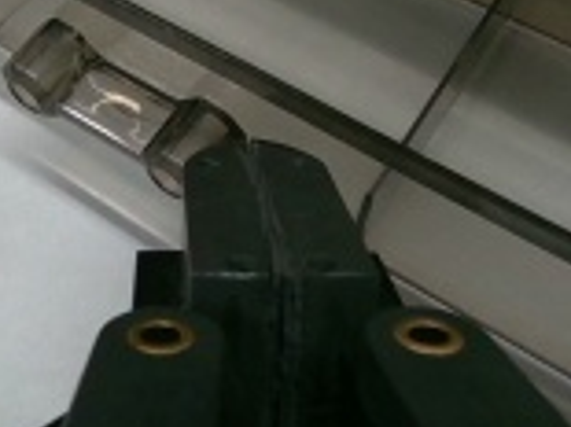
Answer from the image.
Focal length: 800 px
Work out how far the drawer at (281, 5) is from the camera's viewpoint. Give it in inches. Roughly is fine. Digits only.
6
How do the surface at (57, 288) and the surface at (510, 1) compare, which is closer to the camera?
surface at (57, 288)
What is the depth value of the surface at (57, 119)? Give it in inches. Roughly is fine. Digits only.
5
Work out whether the surface at (447, 417) or the surface at (123, 171) is the more distant one.
surface at (123, 171)
Depth-wise, which is further back, the surface at (285, 23) or the surface at (123, 277)?
surface at (285, 23)
